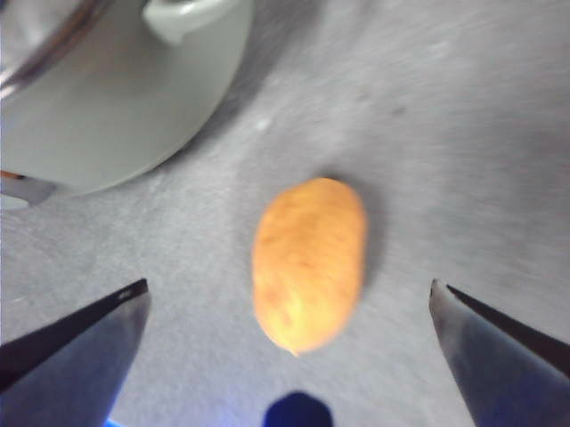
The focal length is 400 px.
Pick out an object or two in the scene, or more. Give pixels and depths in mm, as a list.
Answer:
- potato (309, 263): 203 mm

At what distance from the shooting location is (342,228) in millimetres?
211

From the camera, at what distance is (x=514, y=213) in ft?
0.785

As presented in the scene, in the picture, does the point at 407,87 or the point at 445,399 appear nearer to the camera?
the point at 445,399

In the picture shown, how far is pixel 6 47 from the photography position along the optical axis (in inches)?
5.09

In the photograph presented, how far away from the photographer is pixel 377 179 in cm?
25.0

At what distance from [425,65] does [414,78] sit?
0.035 feet

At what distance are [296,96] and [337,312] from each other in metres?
0.140

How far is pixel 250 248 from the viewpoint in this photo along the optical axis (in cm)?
25.6

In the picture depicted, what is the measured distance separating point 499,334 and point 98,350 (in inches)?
3.08

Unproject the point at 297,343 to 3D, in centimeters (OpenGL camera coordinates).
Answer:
(0.3, -6.8, -20.8)

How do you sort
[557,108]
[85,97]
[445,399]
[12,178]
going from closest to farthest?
[445,399]
[85,97]
[12,178]
[557,108]

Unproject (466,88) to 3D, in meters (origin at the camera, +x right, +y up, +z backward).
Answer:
(0.107, 0.076, -0.247)

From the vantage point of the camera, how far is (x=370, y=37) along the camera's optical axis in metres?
0.257

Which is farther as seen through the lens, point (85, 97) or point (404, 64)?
point (404, 64)

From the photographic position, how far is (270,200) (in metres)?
0.258

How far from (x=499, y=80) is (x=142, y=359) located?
0.251 m

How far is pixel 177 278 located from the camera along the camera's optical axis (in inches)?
10.29
